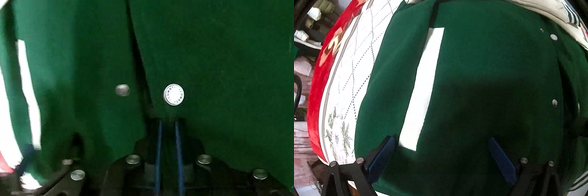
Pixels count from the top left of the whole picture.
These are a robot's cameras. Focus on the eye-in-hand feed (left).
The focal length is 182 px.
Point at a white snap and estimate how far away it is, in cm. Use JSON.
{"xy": [173, 94], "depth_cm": 10.8}
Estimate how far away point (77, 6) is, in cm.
11.3
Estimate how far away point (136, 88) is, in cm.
11.3
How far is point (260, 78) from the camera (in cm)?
9.9
